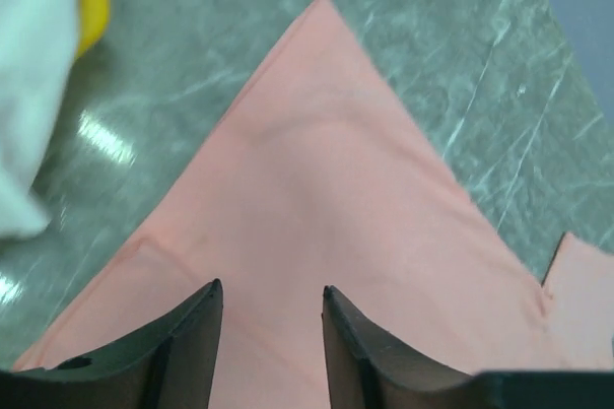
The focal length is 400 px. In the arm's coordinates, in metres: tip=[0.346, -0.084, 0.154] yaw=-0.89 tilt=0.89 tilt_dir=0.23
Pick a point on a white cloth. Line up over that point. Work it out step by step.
White cloth: at (19, 41)
Where the gripper would land: (183, 251)
Gap right in the image ≈ -0.083 m
Gap up in the image ≈ 0.095 m
Image right, in the arm's axes = (cos(yaw), sin(yaw)) = (cos(-0.89), sin(-0.89)) = (0.629, -0.777)
Image up, in the arm's axes = (-sin(yaw), cos(yaw)) = (0.777, 0.629)
Move = gap right * image right + gap up * image up = -0.083 * (0.629, -0.777) + 0.095 * (0.777, 0.629) = (0.022, 0.124) m
Target = tip + move = (0.346, -0.084) + (0.022, 0.124) = (0.368, 0.040) m
Length of the move = sqrt(0.022^2 + 0.124^2) = 0.126 m
Lined up to begin with (within 0.02 m)? 0.126 >= 0.02, so no
